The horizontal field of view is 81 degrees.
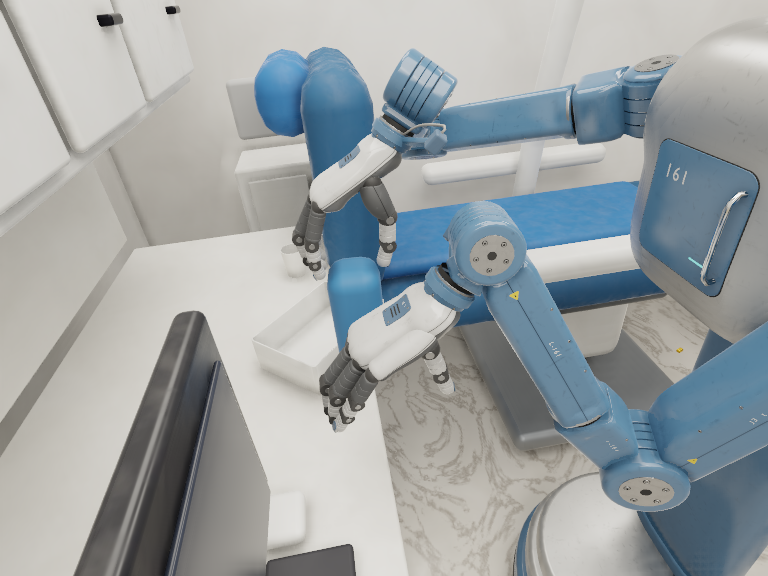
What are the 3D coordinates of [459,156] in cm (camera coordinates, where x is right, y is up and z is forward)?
(38.7, 67.5, 232.4)

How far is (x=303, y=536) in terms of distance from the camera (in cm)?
73.9

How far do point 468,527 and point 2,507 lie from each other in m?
1.368

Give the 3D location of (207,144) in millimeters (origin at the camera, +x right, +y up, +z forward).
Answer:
(-822, 668, 2109)

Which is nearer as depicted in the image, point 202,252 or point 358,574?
point 358,574

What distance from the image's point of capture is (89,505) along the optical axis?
2.747 ft

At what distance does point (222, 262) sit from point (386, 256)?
100.1cm

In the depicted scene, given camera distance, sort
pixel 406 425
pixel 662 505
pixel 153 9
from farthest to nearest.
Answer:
pixel 406 425
pixel 153 9
pixel 662 505

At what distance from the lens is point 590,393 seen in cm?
58.8

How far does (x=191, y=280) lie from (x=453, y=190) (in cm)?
146.1

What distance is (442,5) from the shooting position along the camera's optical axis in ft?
6.381

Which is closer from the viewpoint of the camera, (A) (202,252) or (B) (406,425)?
(A) (202,252)

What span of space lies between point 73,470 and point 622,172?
2.718m

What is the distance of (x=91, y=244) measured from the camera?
1.385 metres

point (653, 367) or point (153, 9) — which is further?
point (653, 367)

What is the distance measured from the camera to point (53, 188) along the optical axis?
0.617 meters

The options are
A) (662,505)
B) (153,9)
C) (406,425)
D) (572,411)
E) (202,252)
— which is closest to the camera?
(572,411)

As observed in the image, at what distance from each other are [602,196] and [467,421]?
1.132 m

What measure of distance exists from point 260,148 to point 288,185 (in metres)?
0.351

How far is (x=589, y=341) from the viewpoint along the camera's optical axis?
2.044 m

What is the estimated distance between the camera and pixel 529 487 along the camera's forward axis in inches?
68.70

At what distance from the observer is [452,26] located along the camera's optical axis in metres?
1.995

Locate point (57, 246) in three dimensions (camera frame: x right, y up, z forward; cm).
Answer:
(-87.7, 11.2, 121.7)
